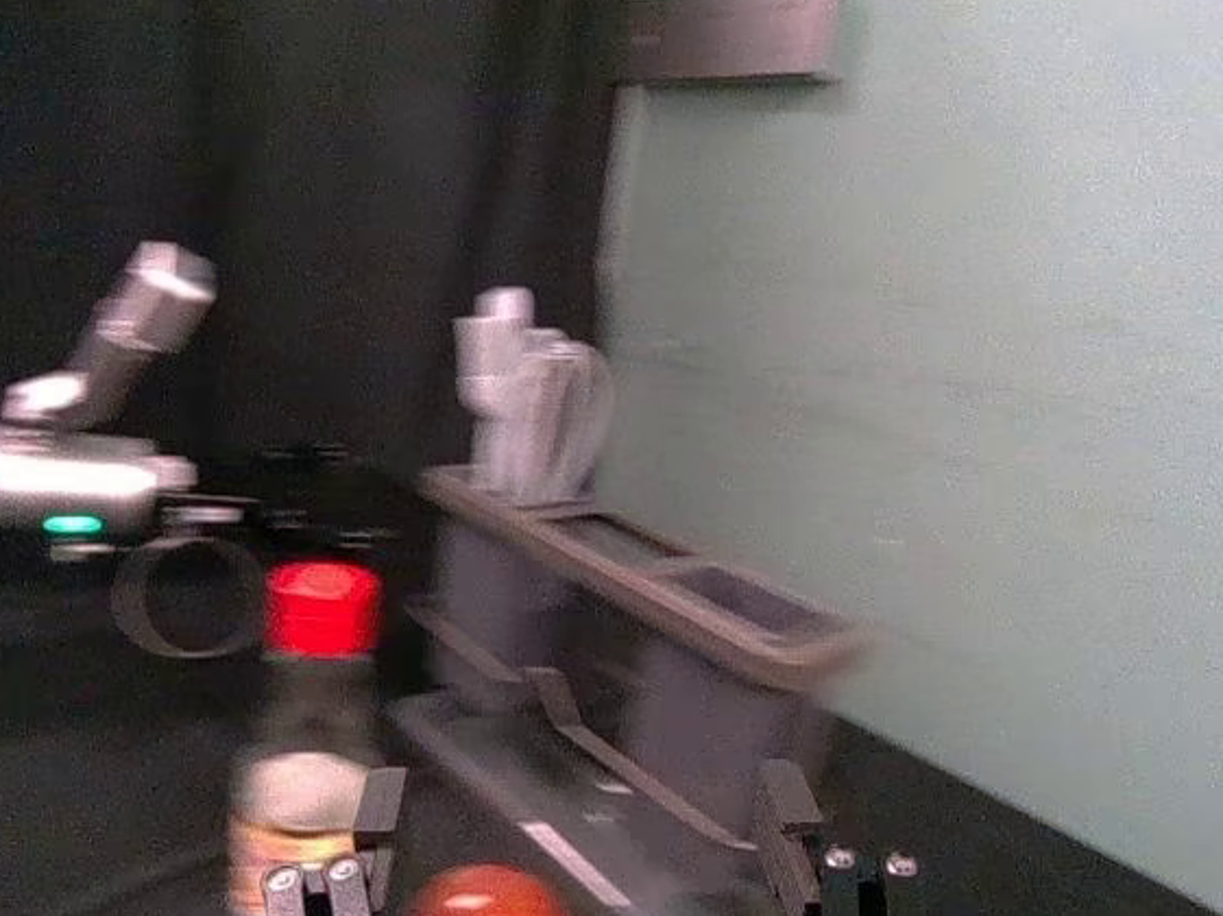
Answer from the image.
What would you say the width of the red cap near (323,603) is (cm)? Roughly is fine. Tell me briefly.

The physical width of the red cap near (323,603) comes out to 4 centimeters.

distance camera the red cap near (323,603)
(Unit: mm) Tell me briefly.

From the lens, the red cap near (323,603) is about 277 millimeters away.

